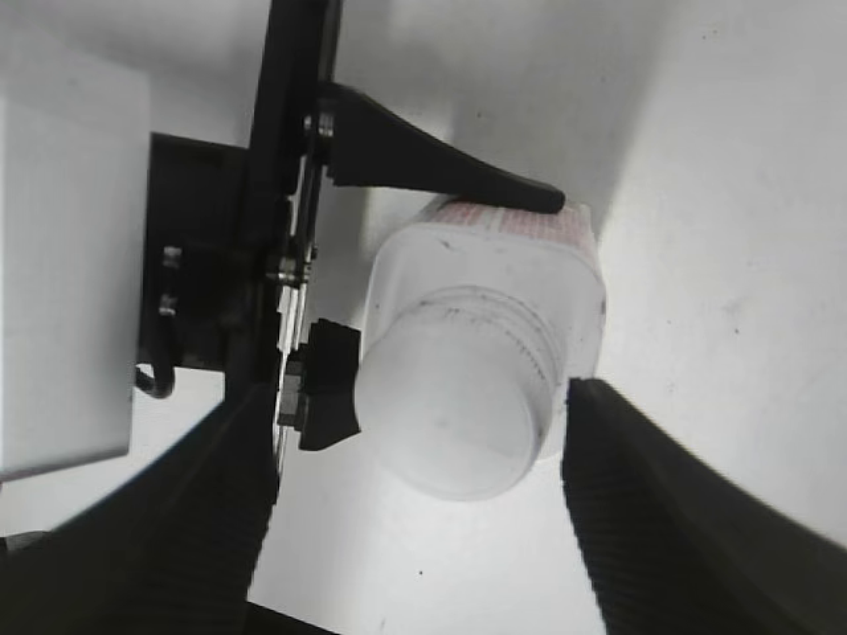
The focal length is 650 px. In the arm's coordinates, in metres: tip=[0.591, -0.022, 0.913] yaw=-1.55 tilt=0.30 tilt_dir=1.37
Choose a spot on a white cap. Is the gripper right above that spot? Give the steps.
White cap: at (457, 384)
Where the gripper would land: (428, 414)
Error right in the picture ≈ 0.005 m
Error up in the picture ≈ 0.007 m
Picture right, in the arm's axes = (cos(yaw), sin(yaw)) = (cos(-1.55), sin(-1.55)) = (0.021, -1.000)
Picture up, in the arm's axes = (-sin(yaw), cos(yaw)) = (1.000, 0.021)
Move = error right × picture right + error up × picture up = 0.005 × (0.021, -1.000) + 0.007 × (1.000, 0.021) = (0.007, -0.005) m
Target = tip + move = (0.591, -0.022) + (0.007, -0.005) = (0.598, -0.027) m
Length of the move = √(0.007² + (-0.005)²) = 0.009 m
Lined up (within 0.02 m)? 0.009 < 0.02, so yes
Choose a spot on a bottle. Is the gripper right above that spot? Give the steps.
Bottle: at (486, 303)
Where the gripper would land: (428, 414)
Error right in the picture ≈ 0.007 m
Error up in the picture ≈ 0.018 m
Picture right, in the arm's axes = (cos(yaw), sin(yaw)) = (cos(-1.55), sin(-1.55)) = (0.021, -1.000)
Picture up, in the arm's axes = (-sin(yaw), cos(yaw)) = (1.000, 0.021)
Move = error right × picture right + error up × picture up = 0.007 × (0.021, -1.000) + 0.018 × (1.000, 0.021) = (0.018, -0.007) m
Target = tip + move = (0.591, -0.022) + (0.018, -0.007) = (0.609, -0.029) m
Length of the move = √(0.018² + (-0.007)²) = 0.019 m
Lined up (within 0.02 m)? 0.019 < 0.02, so yes
